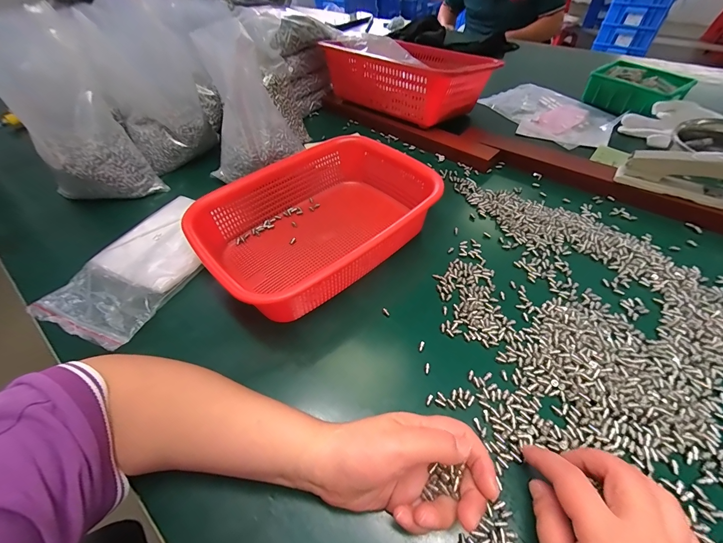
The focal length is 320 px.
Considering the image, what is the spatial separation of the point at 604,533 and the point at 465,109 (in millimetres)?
642

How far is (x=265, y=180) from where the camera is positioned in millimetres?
430

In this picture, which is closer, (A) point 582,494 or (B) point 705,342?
(A) point 582,494

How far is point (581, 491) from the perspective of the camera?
0.20 m

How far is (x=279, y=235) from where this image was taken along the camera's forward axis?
1.434 feet

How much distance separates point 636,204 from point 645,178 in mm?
36

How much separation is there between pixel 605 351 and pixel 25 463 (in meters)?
0.45

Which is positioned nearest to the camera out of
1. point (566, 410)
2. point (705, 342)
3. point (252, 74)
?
point (566, 410)

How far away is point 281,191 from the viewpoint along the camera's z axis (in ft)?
1.48

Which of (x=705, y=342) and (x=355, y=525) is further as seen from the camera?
(x=705, y=342)

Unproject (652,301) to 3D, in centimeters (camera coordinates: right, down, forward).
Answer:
(31.5, 3.3, 34.3)

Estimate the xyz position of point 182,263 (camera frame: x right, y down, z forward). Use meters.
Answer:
(-0.224, -0.011, 0.395)

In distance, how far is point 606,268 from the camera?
37.6cm

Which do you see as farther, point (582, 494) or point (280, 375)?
point (280, 375)

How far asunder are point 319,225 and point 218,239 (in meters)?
0.14

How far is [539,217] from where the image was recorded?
42.6 centimetres

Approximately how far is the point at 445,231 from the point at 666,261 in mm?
255

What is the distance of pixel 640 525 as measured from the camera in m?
0.18

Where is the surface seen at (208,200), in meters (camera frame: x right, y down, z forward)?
(-0.194, -0.089, 0.399)

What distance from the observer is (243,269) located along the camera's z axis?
406 mm

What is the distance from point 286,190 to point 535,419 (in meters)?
0.40

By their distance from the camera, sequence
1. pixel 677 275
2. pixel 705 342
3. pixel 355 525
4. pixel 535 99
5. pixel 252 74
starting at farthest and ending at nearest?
pixel 535 99 > pixel 252 74 > pixel 677 275 > pixel 705 342 > pixel 355 525

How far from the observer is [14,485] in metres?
0.18
